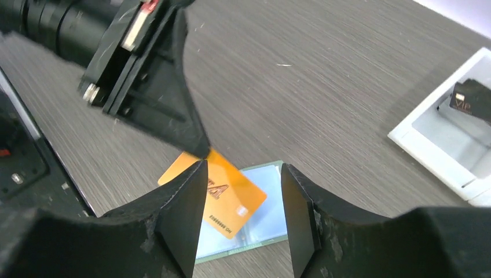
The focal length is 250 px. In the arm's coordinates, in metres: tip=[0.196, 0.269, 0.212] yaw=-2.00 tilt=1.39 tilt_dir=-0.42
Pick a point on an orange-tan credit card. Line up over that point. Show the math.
Orange-tan credit card: at (235, 198)
Where the gripper would land: (248, 204)
Error right in the picture ~ -0.011 m
Error up in the picture ~ 0.005 m
Picture right, in the arm's axes = (cos(yaw), sin(yaw)) = (cos(-2.00), sin(-2.00)) = (-0.416, -0.909)
Picture up, in the arm's axes = (-sin(yaw), cos(yaw)) = (0.909, -0.416)
Move = error right * picture right + error up * picture up = -0.011 * (-0.416, -0.909) + 0.005 * (0.909, -0.416) = (0.009, 0.008) m
Target = tip + move = (0.196, 0.269) + (0.009, 0.008) = (0.205, 0.277) m
Length of the move = sqrt(0.009**2 + 0.008**2) = 0.012 m
Already lined up (within 0.02 m)? 0.012 < 0.02, so yes
